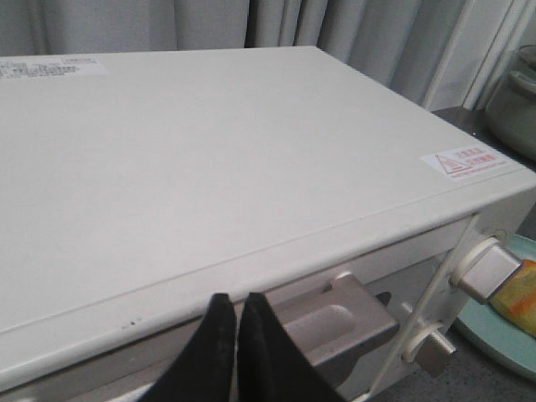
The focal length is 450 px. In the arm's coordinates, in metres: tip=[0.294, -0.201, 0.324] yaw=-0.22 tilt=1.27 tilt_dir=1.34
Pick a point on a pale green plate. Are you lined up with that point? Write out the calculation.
Pale green plate: at (510, 345)
Where the gripper would land if lowered vertically: (235, 357)
Gap right in the image ≈ 0.253 m
Gap up in the image ≈ 0.165 m
Image right, in the arm's axes = (cos(yaw), sin(yaw)) = (cos(-0.22), sin(-0.22)) = (0.976, -0.218)
Image up, in the arm's axes = (-sin(yaw), cos(yaw)) = (0.218, 0.976)
Move = gap right · image right + gap up · image up = 0.253 · (0.976, -0.218) + 0.165 · (0.218, 0.976) = (0.283, 0.106) m
Target = tip + move = (0.294, -0.201) + (0.283, 0.106) = (0.577, -0.095) m
Distance to move = √(0.283² + 0.106²) = 0.302 m
Lined up (within 0.02 m)? 0.302 ≥ 0.02, so no
